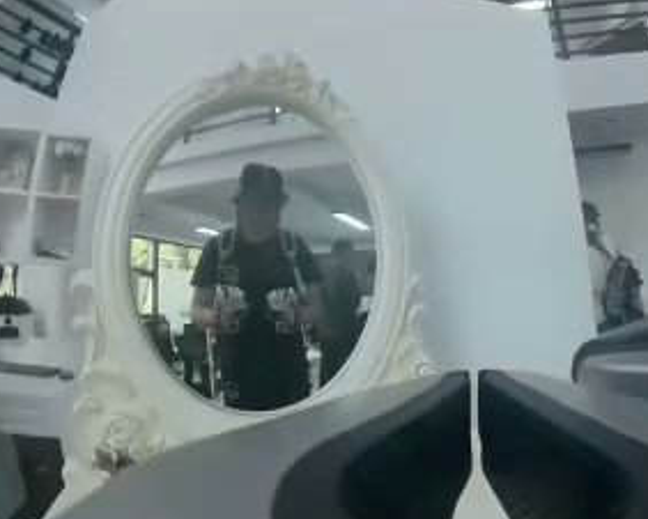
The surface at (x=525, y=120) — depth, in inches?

32.7 inches.

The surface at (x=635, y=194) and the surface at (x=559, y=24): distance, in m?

1.951 meters.

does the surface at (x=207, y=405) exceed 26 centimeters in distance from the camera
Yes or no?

Yes.

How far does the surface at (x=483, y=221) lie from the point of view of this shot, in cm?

87.4 centimeters.

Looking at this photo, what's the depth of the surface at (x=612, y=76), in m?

1.783 meters.

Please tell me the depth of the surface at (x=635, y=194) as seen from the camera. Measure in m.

2.514 meters.

